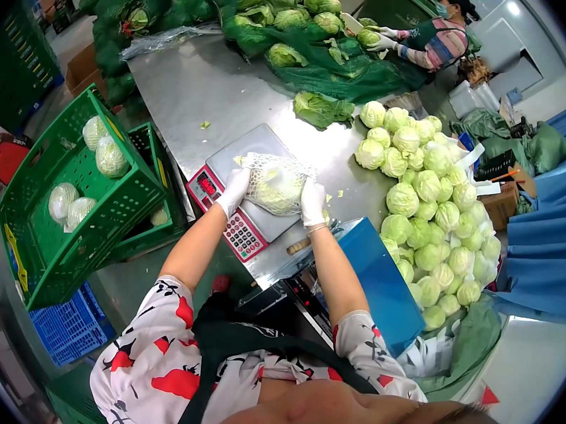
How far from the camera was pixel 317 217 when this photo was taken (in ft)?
1.65

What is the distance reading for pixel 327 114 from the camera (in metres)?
0.78

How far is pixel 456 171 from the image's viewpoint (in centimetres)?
69.9

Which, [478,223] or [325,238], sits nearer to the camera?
[325,238]

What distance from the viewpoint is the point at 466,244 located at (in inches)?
29.63

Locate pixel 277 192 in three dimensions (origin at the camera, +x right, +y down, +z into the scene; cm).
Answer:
(-1.3, -4.4, 49.3)

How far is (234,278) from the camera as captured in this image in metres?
1.32

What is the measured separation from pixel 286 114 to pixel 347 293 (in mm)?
662

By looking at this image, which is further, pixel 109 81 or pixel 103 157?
pixel 109 81

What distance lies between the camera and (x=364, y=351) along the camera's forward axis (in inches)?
10.47

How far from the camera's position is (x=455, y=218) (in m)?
0.69

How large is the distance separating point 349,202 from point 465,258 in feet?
1.96

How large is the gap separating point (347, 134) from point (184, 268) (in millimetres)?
776

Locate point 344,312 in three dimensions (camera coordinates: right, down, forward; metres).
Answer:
(0.126, 0.203, 0.397)

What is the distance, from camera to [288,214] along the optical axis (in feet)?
1.86

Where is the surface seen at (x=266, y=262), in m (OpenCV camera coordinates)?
(-0.053, 0.162, 0.681)

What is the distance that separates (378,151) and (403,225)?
0.918ft

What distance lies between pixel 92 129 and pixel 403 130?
1.06 metres

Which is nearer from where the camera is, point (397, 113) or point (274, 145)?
point (274, 145)

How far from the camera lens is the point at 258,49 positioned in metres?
0.69

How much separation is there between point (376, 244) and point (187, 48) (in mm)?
1152
